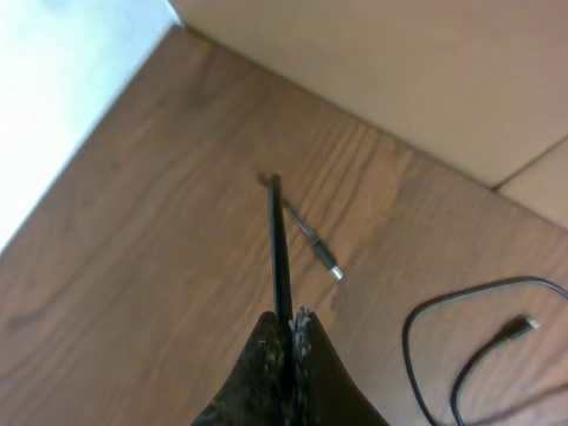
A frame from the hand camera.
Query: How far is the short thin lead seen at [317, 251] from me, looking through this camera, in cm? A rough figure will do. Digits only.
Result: 37
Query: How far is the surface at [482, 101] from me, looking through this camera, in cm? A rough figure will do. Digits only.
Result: 26
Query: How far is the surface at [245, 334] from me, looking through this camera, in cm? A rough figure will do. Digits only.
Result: 37
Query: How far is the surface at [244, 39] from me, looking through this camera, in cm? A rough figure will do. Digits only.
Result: 40
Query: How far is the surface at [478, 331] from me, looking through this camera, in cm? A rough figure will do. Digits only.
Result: 34
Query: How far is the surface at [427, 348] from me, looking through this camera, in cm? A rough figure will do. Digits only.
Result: 34
